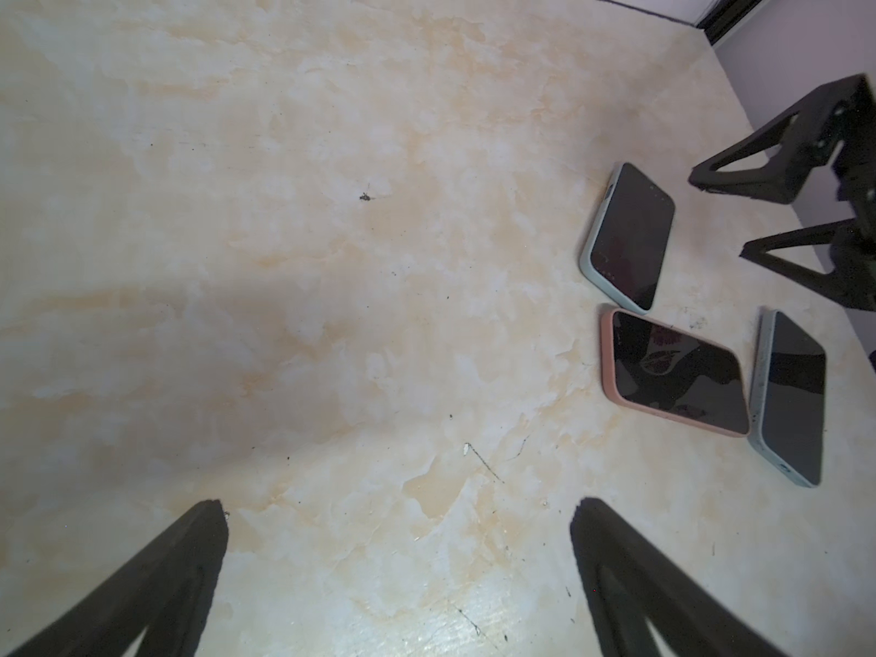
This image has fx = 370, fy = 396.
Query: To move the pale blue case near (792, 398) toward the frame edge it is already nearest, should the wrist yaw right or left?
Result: left
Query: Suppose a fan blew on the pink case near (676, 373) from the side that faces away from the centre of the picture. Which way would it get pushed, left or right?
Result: left
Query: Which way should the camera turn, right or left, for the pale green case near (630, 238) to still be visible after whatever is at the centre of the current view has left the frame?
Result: right
